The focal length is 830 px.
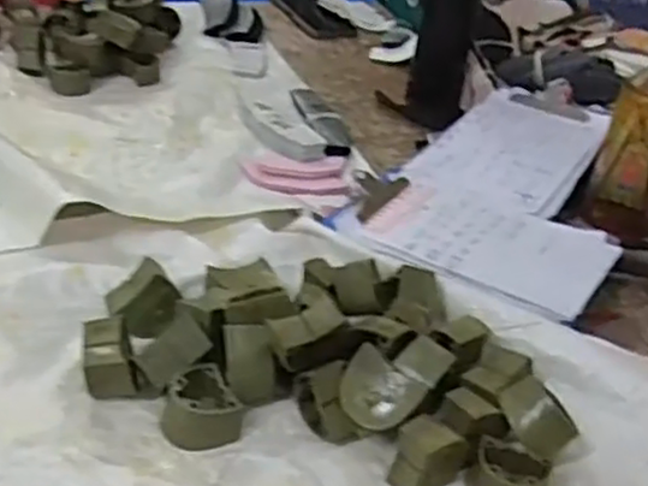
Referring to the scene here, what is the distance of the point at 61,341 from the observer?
56.1 cm

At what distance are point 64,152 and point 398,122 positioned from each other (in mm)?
383

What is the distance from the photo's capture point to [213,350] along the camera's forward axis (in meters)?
0.544

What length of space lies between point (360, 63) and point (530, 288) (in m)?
0.513

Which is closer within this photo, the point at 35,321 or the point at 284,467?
the point at 284,467

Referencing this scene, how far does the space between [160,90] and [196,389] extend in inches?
19.28

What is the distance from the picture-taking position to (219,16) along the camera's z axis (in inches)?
44.54

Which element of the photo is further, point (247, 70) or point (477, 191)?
point (247, 70)

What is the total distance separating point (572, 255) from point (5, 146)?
502 mm

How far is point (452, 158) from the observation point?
85.0cm

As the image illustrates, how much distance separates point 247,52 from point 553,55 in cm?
37.2

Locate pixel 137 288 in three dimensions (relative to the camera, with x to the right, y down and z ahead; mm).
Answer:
(-131, 32, 580)

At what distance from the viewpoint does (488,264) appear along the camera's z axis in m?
0.672

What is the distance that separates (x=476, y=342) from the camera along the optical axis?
1.908 feet

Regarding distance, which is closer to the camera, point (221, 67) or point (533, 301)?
point (533, 301)

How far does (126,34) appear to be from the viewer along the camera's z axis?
91.2cm

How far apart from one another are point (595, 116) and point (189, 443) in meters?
0.578

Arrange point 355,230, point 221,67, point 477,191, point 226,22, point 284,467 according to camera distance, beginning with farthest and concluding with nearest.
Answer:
point 226,22, point 221,67, point 477,191, point 355,230, point 284,467

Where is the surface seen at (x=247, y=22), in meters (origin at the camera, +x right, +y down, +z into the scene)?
(-0.101, -0.289, 1.082)

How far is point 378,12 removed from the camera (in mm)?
1265

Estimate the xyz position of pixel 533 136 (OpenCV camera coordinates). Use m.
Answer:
(0.213, -0.108, 0.854)

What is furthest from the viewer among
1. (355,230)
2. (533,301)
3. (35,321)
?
(355,230)

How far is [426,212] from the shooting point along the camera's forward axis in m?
0.740
